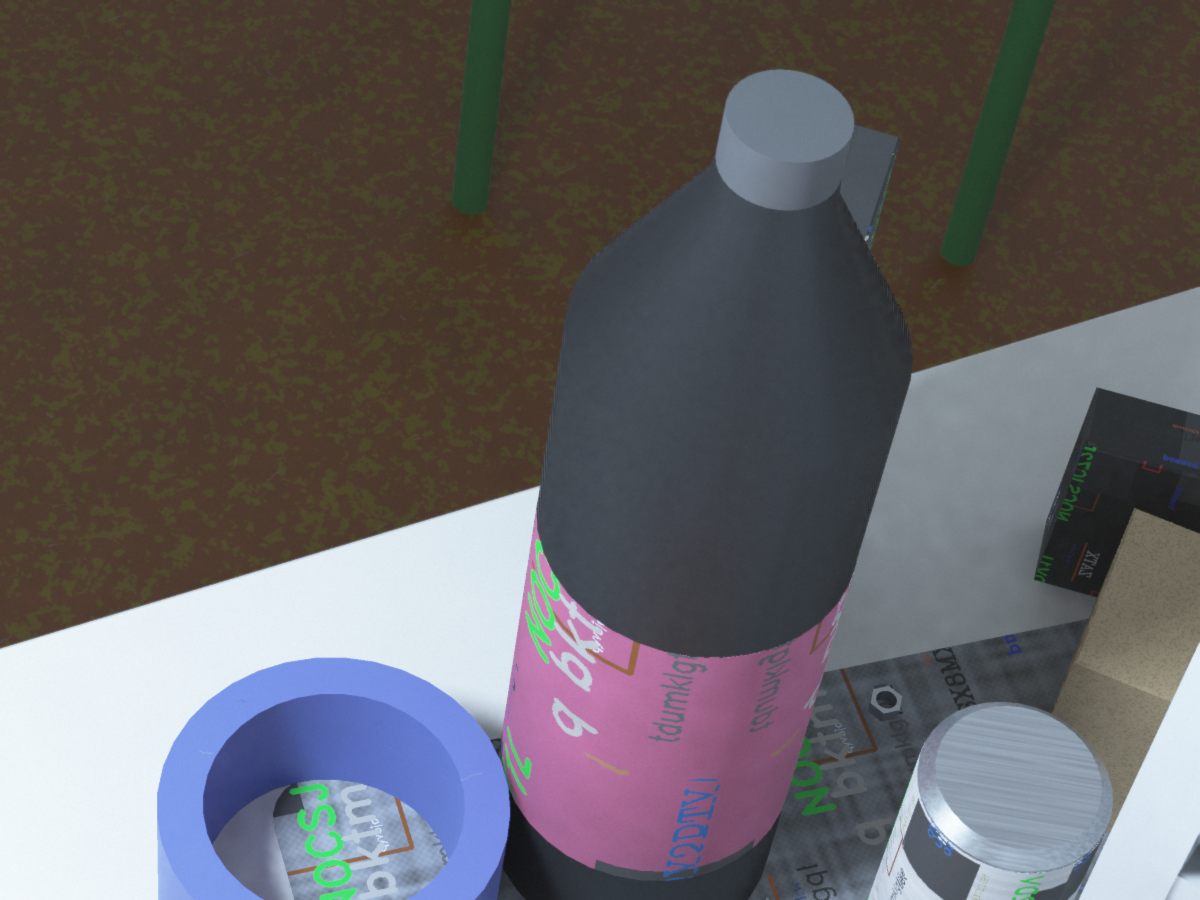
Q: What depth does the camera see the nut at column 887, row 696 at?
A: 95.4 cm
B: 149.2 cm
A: A
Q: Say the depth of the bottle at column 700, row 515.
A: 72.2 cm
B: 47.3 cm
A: A
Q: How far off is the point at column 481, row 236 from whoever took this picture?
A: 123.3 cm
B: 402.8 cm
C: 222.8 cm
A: C
